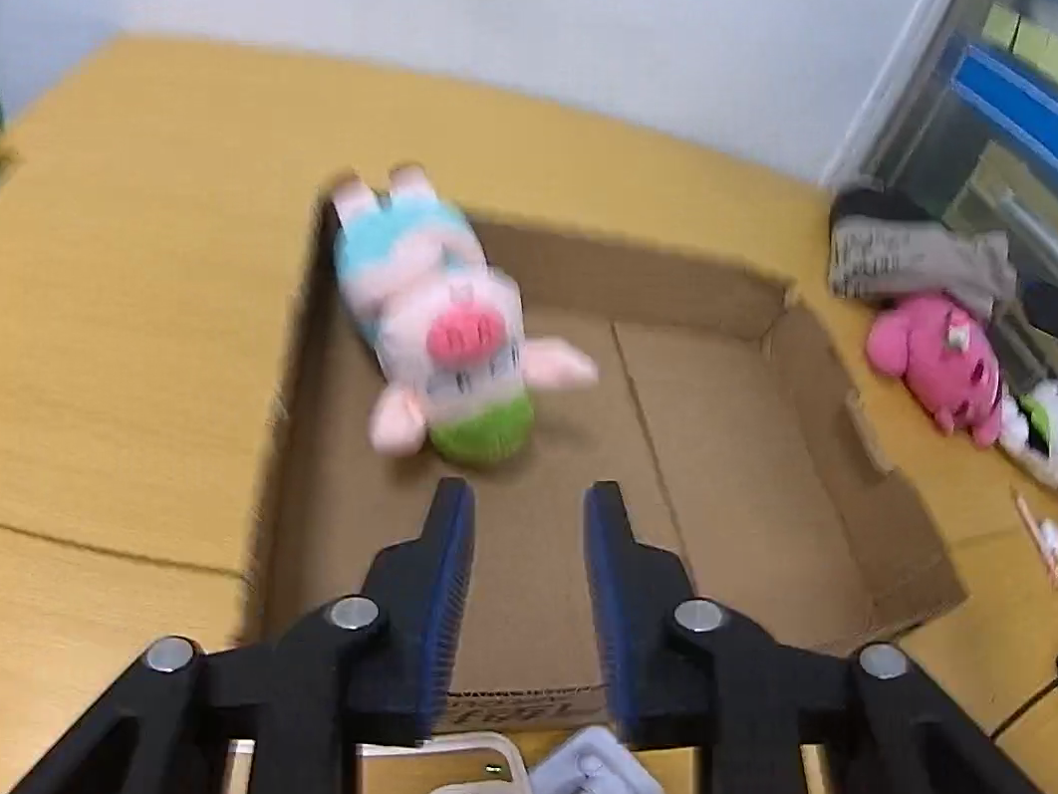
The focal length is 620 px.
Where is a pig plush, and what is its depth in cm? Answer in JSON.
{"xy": [442, 321], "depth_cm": 32.6}
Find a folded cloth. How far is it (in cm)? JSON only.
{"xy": [917, 251], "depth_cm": 70.9}
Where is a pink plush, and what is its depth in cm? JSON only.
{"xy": [940, 362], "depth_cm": 59.5}
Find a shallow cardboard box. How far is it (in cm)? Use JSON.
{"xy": [737, 472], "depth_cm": 45.1}
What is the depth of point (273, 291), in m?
0.44
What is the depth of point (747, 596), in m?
0.37
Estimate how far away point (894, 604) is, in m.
0.37
